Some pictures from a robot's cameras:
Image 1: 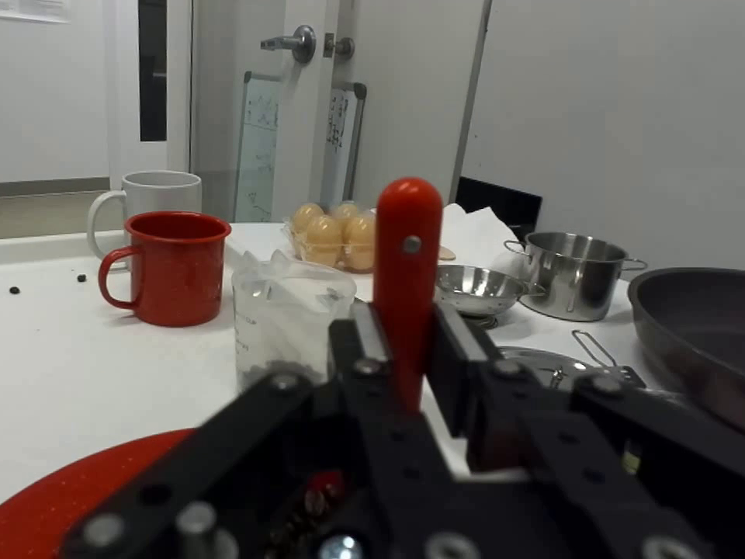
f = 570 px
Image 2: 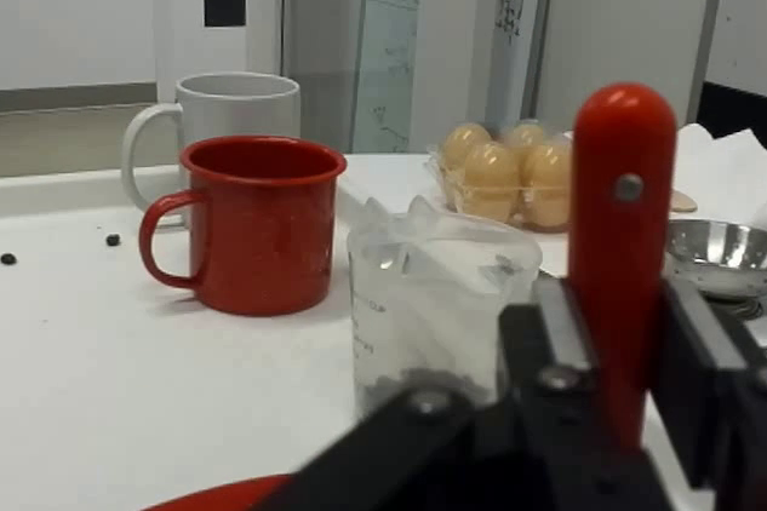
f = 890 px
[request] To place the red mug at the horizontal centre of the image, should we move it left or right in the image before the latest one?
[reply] Right
